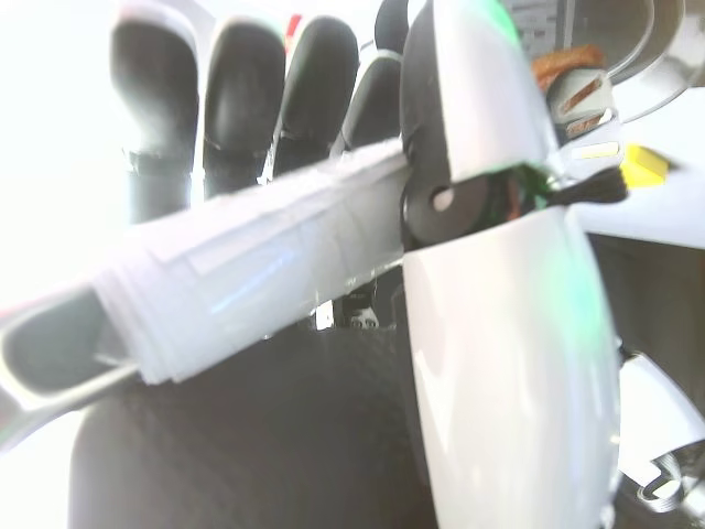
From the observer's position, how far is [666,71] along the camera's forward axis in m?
0.147

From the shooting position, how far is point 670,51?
13.7 cm
